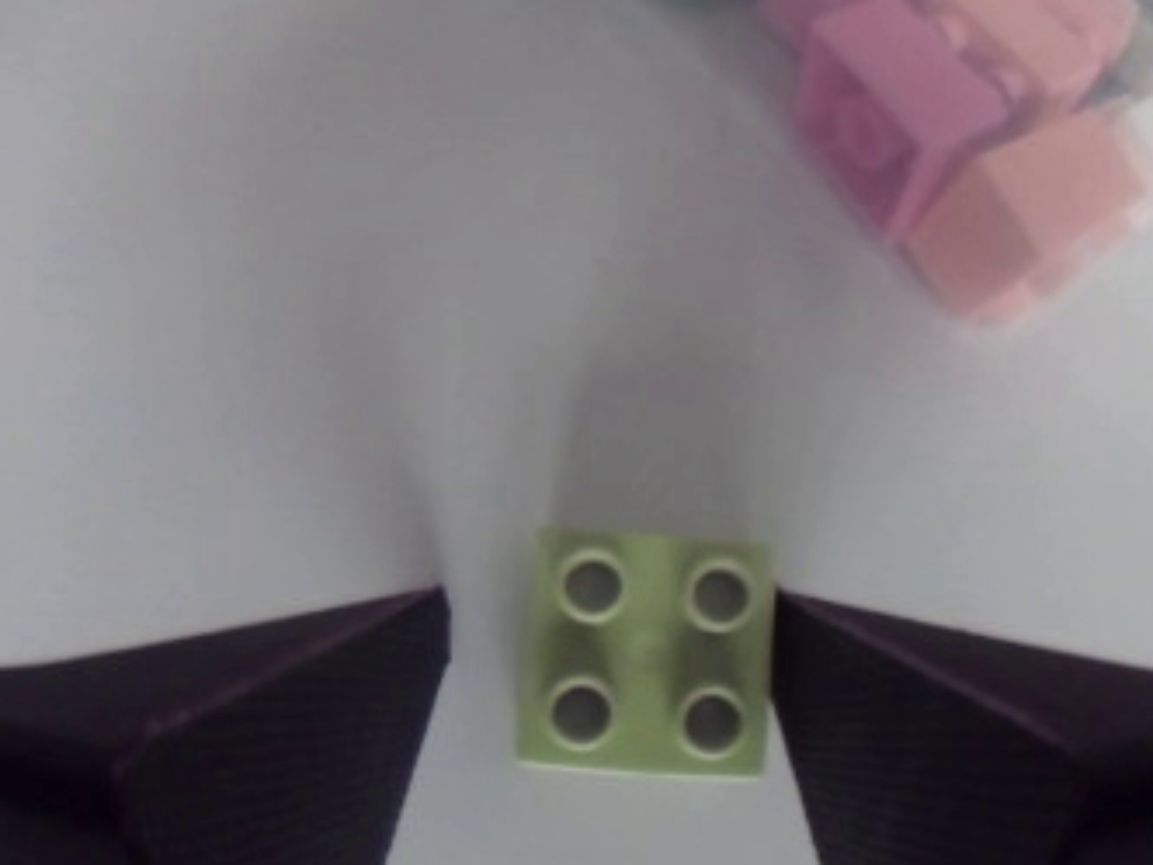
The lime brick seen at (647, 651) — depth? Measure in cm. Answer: 9.5 centimeters
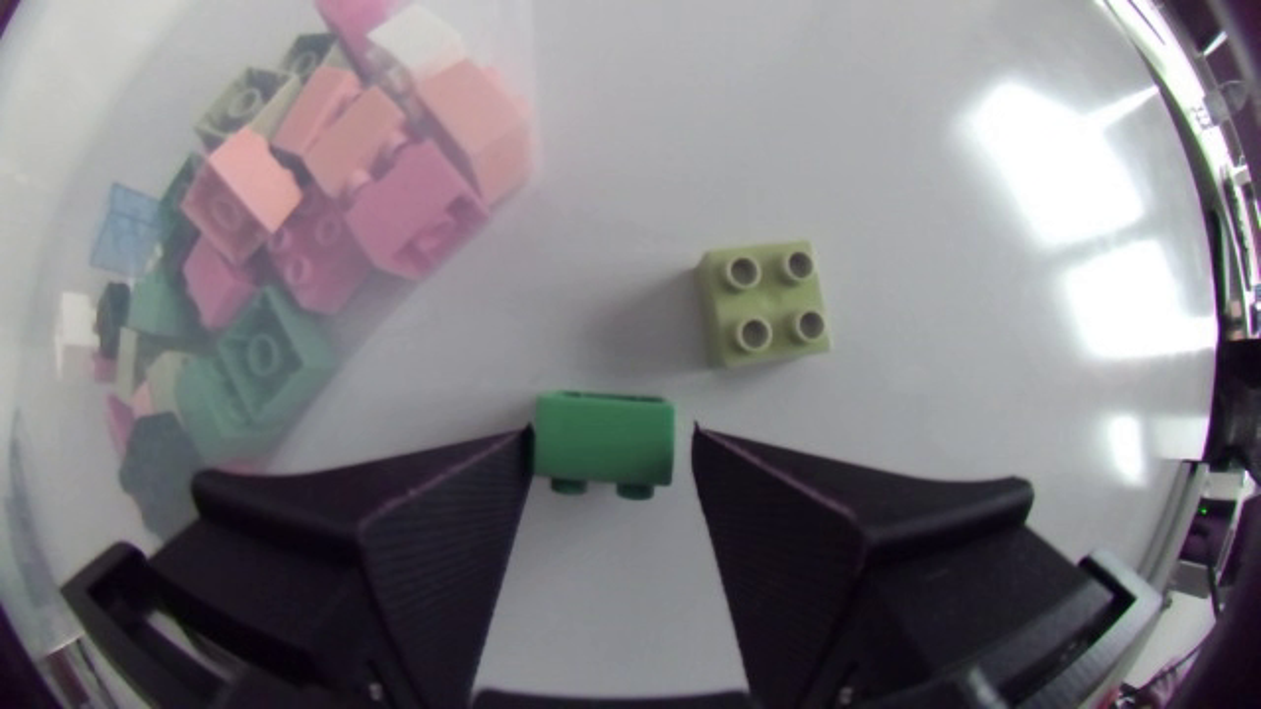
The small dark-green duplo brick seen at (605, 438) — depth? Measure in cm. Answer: 9.6 centimeters
